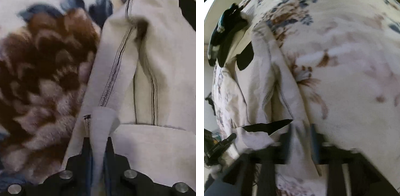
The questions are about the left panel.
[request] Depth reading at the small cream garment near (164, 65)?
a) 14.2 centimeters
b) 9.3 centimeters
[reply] a
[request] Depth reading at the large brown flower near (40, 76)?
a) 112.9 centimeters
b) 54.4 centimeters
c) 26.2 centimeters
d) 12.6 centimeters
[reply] d
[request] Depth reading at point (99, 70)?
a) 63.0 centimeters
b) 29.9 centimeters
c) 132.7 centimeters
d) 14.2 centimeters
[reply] d
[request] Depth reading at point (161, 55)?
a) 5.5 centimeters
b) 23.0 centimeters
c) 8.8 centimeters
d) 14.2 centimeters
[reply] d
